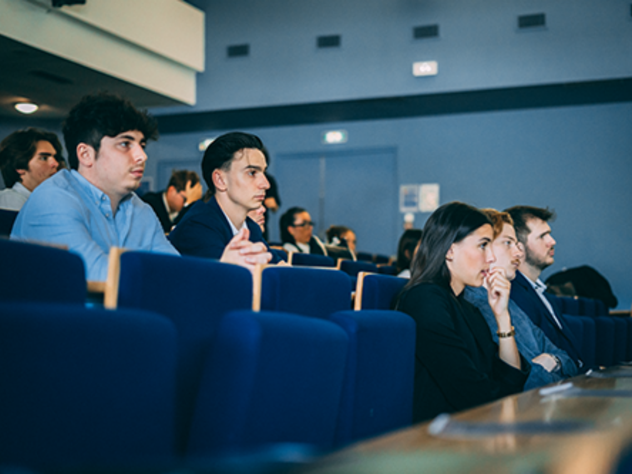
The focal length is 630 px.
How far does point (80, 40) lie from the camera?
6.10 m

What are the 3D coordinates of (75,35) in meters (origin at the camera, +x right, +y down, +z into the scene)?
(-2.27, -1.90, 6.06)

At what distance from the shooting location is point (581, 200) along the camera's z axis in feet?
23.1

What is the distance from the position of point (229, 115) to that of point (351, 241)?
96.7 inches

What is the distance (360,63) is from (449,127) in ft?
4.49

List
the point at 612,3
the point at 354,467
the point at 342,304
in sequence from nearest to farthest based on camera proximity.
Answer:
the point at 354,467
the point at 342,304
the point at 612,3

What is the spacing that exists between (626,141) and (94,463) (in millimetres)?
7319

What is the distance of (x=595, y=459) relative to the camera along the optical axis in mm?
649

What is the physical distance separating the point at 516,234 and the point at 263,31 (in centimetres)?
537

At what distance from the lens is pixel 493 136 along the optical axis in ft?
24.3

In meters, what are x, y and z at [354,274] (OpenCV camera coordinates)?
(0.24, 0.24, 4.00)

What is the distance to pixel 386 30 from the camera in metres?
7.06

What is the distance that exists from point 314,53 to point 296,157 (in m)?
1.46

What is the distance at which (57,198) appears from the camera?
69.7 inches

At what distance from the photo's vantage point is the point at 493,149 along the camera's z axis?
24.3 ft

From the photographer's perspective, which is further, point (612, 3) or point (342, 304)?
point (612, 3)

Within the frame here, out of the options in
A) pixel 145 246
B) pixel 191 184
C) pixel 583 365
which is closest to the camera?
pixel 145 246

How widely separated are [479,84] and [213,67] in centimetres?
320

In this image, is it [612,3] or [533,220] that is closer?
[533,220]

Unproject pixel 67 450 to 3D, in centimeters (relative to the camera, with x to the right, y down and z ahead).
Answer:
(-29, 25, 76)

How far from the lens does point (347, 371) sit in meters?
1.30

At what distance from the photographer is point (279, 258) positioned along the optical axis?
2.69m

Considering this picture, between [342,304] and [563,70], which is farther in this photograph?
[563,70]
